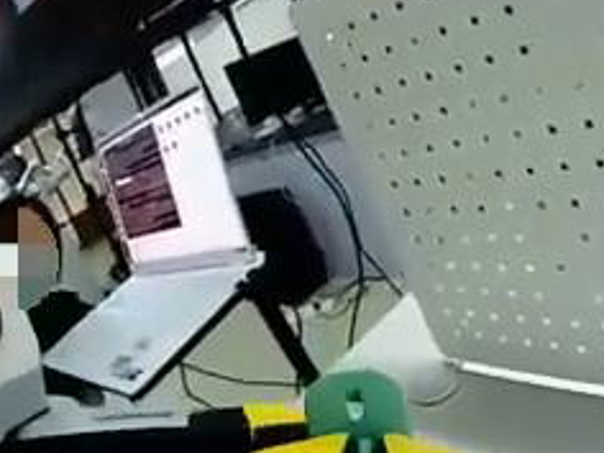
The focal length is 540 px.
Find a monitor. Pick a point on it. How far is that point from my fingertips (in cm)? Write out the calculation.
Where the fingertips would meet: at (403, 405), depth ≈ 12.8 cm
Monitor: at (270, 80), depth ≈ 286.9 cm
Ahead = object depth − fingertip depth = 286.9 − 12.8 = 274.1 cm
Right of the fingertips ≈ -48.8 cm
Down from the fingertips ≈ -61.6 cm
Straight-line distance = √(ahead² + right² + down²) = √(274.1² + (-48.8)² + (-61.6)²) = 285.1 cm
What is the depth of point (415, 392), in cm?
50.3
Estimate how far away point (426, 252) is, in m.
0.459
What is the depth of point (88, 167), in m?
3.952
